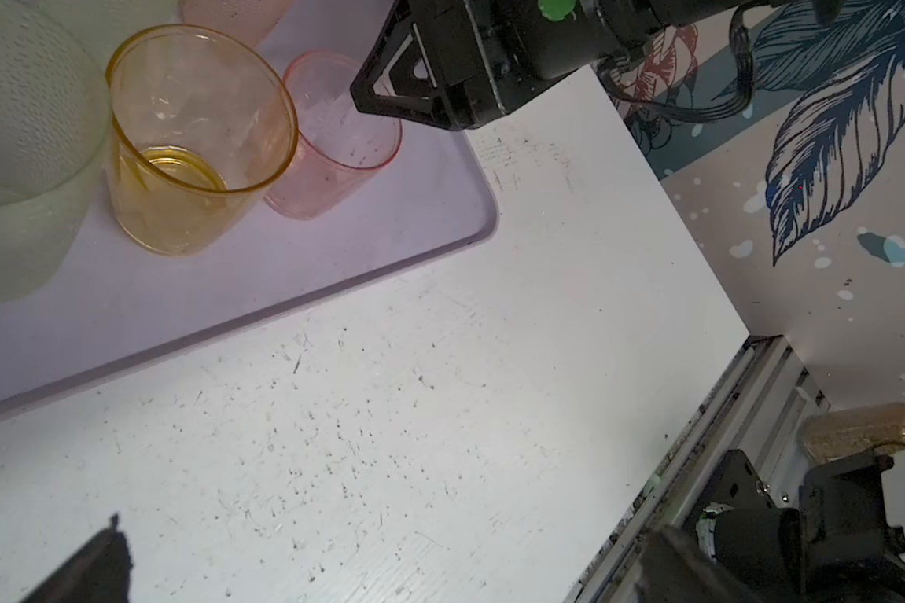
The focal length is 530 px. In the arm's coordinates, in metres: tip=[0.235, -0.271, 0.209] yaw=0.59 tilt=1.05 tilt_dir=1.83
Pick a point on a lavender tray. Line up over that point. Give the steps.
Lavender tray: at (205, 310)
Where the gripper would land: (164, 559)
Offset right in the picture ≈ 0.000 m
Offset up in the picture ≈ 0.113 m
Picture right, in the arm's axes = (cos(yaw), sin(yaw)) = (cos(0.59), sin(0.59)) = (0.831, 0.556)
Picture up, in the arm's axes = (-sin(yaw), cos(yaw)) = (-0.556, 0.831)
Move = offset right × picture right + offset up × picture up = 0.000 × (0.831, 0.556) + 0.113 × (-0.556, 0.831) = (-0.063, 0.094) m
New position = tip + move = (0.235, -0.271) + (-0.063, 0.094) = (0.172, -0.177) m
Distance to move = √((-0.063)² + 0.094²) = 0.113 m
Already lined up (within 0.02 m)? 0.113 ≥ 0.02, so no
